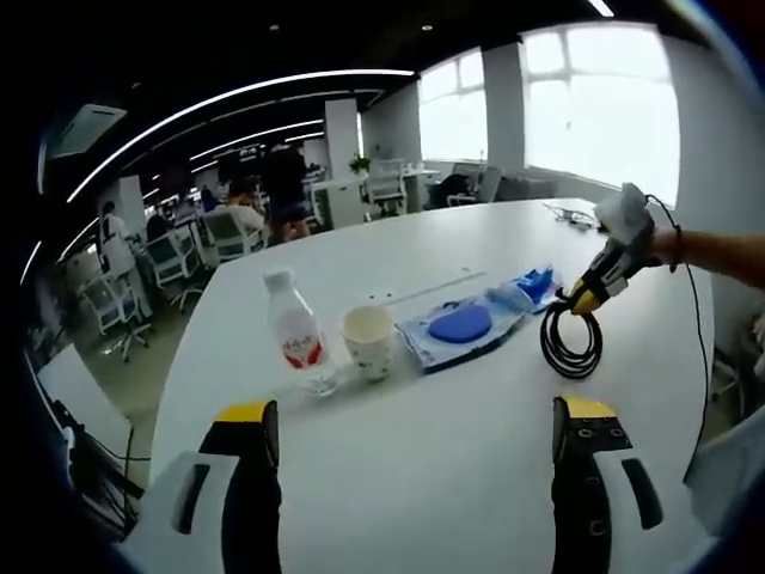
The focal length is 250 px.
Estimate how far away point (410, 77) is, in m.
3.393
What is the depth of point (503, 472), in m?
0.199
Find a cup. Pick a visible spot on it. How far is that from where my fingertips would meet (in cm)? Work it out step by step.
Where the fingertips would meet: pixel (402, 393), depth ≈ 12.4 cm
Cup: pixel (367, 325), depth ≈ 33.0 cm
Ahead = object depth - fingertip depth = 33.0 - 12.4 = 20.6 cm
Right of the fingertips ≈ -5.0 cm
Down from the fingertips ≈ -1.0 cm
Total distance = √(ahead² + right² + down²) = √(20.6² + (-5.0)² + (-1.0)²) = 21.2 cm
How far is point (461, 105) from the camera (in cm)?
287.3
